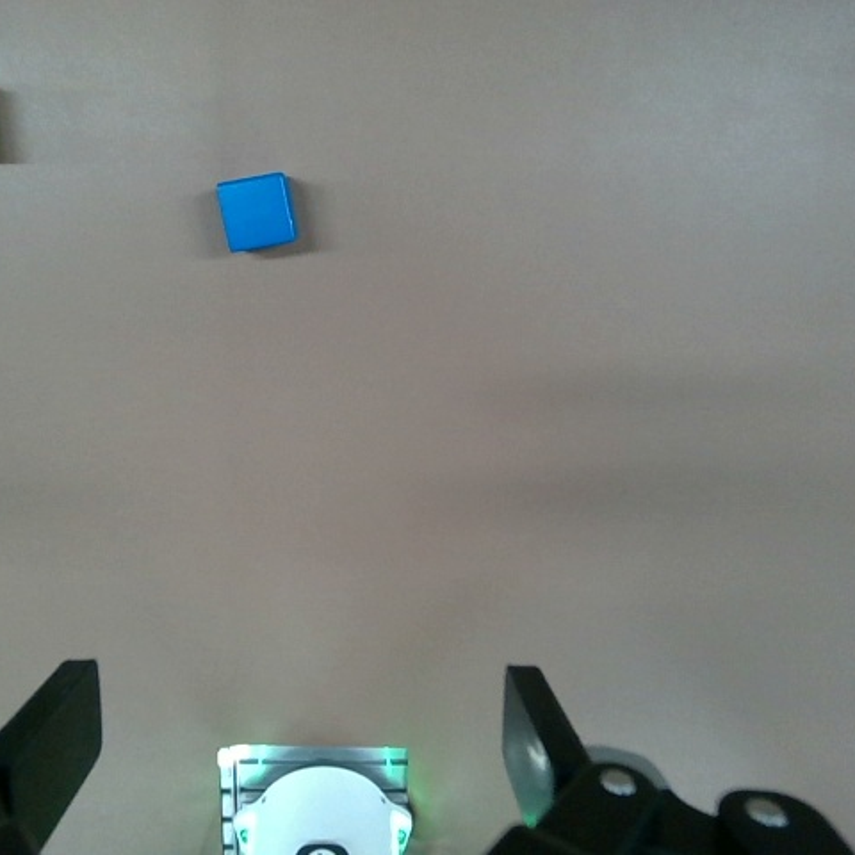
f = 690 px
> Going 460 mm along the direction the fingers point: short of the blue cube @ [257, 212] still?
no
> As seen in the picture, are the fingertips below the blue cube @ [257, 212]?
Yes.
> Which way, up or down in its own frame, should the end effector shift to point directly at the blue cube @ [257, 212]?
It's up.
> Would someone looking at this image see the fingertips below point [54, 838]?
No.
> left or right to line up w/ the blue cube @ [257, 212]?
It's left for the blue cube @ [257, 212].
